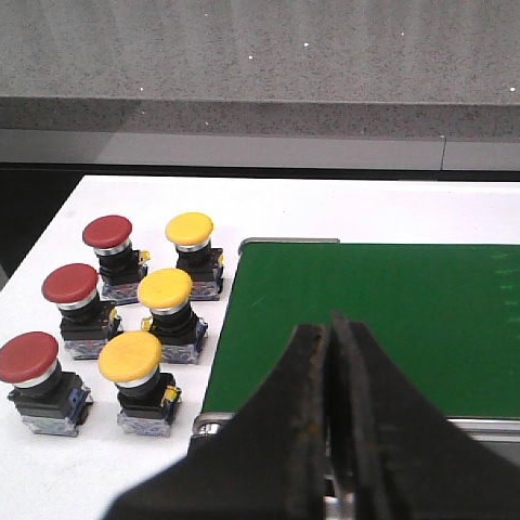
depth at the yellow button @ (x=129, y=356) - 33.6 cm
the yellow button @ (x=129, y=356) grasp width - 3.8 cm
